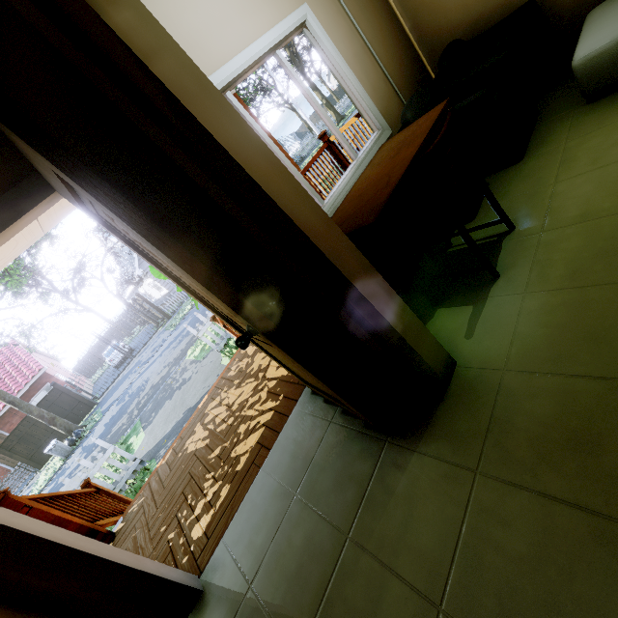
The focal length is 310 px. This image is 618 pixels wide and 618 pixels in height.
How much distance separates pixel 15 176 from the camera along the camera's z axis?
1.63 metres

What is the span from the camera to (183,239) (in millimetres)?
1910

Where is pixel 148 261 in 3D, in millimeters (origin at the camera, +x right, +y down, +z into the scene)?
(-951, -283, 1827)

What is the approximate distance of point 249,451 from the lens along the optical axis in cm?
260

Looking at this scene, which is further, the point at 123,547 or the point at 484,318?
the point at 123,547

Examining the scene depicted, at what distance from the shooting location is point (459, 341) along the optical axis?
182cm

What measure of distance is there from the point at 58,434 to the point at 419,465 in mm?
22748

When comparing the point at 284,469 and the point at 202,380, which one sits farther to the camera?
the point at 202,380

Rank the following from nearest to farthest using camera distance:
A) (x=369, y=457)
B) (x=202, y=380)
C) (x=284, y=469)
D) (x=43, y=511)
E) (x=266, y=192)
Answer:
(x=266, y=192), (x=369, y=457), (x=284, y=469), (x=43, y=511), (x=202, y=380)

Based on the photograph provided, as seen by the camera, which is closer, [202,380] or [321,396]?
[321,396]

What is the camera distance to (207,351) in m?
9.12

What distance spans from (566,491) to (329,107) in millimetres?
32281

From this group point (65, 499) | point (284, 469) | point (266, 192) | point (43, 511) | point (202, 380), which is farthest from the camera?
point (202, 380)

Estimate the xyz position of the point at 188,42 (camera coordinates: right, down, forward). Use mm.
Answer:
(-860, -1903, 2211)

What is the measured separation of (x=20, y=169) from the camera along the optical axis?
1.64m

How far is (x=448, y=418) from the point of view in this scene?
1.56 meters

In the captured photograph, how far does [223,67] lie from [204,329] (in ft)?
19.4

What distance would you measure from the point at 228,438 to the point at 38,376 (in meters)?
25.5

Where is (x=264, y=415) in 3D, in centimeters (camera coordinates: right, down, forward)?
(-41, 97, 281)

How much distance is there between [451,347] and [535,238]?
873mm

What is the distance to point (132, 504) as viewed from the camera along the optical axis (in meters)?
3.66

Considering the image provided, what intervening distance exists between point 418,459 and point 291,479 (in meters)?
0.93

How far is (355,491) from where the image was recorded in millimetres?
1660
